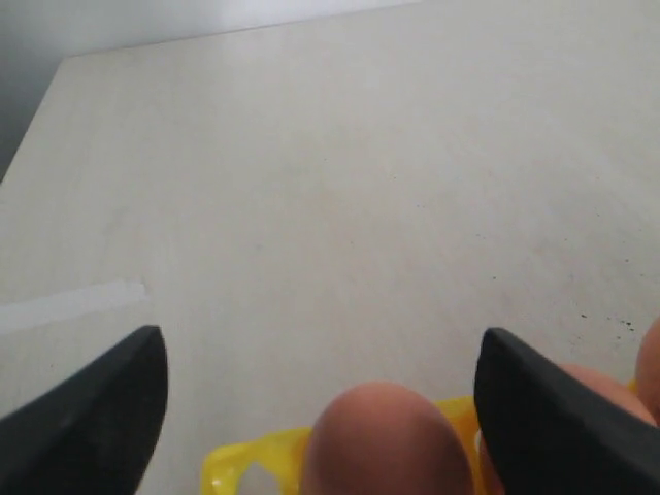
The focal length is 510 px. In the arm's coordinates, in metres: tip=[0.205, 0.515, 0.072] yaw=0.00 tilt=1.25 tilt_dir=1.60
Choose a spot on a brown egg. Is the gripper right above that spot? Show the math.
Brown egg: at (376, 438)
Going straight down, the gripper lands at: (329, 390)
Offset right in the picture ~ 0.010 m
Offset up in the picture ~ -0.017 m
Picture right, in the arm's axes = (cos(yaw), sin(yaw)) = (cos(0.00), sin(0.00)) = (1.000, 0.000)
Picture up, in the arm's axes = (-sin(yaw), cos(yaw)) = (0.000, 1.000)
Move = offset right * picture right + offset up * picture up = 0.010 * (1.000, 0.000) + (-0.017) * (0.000, 1.000) = (0.010, -0.017) m
New position = tip + move = (0.205, 0.515) + (0.010, -0.017) = (0.215, 0.498) m
Distance to move = sqrt(0.010**2 + (-0.017)**2) = 0.01972 m
Lined up (within 0.02 m)? 0.01972 < 0.02, so yes
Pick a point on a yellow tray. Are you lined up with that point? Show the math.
Yellow tray: at (232, 469)
Going straight down, the gripper lands at: (329, 390)
Offset right in the picture ~ -0.032 m
Offset up in the picture ~ -0.001 m
Picture right, in the arm's axes = (cos(yaw), sin(yaw)) = (cos(0.00), sin(0.00)) = (1.000, 0.000)
Picture up, in the arm's axes = (-sin(yaw), cos(yaw)) = (0.000, 1.000)
Move = offset right * picture right + offset up * picture up = -0.032 * (1.000, 0.000) + (-0.001) * (0.000, 1.000) = (-0.032, -0.001) m
New position = tip + move = (0.205, 0.515) + (-0.032, -0.001) = (0.173, 0.514) m
Distance to move = sqrt((-0.032)**2 + (-0.001)**2) = 0.032 m
Lined up (within 0.02 m)? 0.032 >= 0.02, so no
